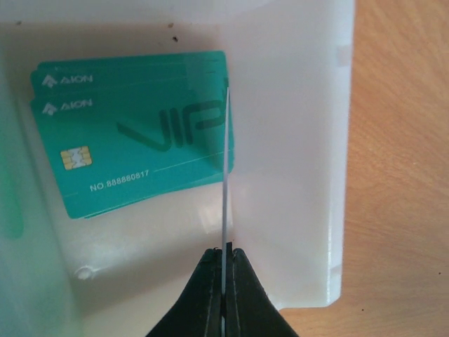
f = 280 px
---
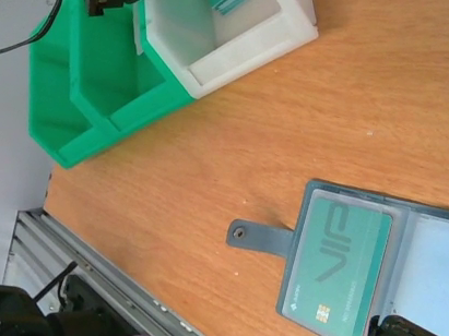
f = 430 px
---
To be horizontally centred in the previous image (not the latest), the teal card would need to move right.
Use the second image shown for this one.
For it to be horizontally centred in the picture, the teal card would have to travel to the left.
